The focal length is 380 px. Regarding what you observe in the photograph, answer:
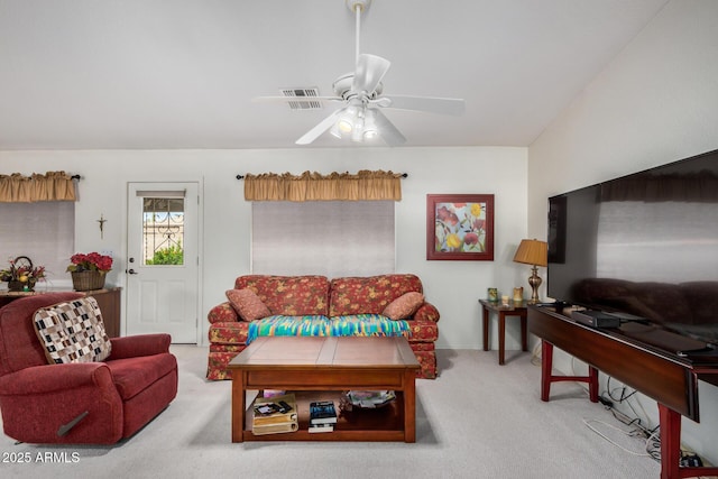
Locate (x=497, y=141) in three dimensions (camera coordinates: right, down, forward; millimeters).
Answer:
(1592, -1122, 4355)

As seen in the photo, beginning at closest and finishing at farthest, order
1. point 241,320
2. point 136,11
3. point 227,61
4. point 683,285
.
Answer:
point 683,285 → point 136,11 → point 227,61 → point 241,320

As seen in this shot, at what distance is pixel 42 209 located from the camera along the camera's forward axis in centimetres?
469

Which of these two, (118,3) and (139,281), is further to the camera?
(139,281)

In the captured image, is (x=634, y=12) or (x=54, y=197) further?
(x=54, y=197)

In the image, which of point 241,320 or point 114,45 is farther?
point 241,320

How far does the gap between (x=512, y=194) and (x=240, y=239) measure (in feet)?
10.8

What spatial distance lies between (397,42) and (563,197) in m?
1.70

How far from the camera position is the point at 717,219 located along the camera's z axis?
1.60m

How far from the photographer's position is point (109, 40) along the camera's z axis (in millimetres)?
2359

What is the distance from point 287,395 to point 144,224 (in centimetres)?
320

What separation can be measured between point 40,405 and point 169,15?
2.31 meters

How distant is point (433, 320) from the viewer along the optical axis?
359cm

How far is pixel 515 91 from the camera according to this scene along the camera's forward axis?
10.1 feet

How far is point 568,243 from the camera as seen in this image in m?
2.82

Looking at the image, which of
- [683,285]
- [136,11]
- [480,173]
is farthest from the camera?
[480,173]

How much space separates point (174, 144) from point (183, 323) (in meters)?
2.13

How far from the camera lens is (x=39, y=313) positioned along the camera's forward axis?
2.25 metres

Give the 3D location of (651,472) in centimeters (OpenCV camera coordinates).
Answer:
(152, 121, 197)

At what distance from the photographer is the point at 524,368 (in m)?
3.70

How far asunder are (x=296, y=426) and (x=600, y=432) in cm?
192

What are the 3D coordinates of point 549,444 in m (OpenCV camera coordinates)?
(1.14, 1.23, 2.26)

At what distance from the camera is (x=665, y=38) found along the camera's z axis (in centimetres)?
218
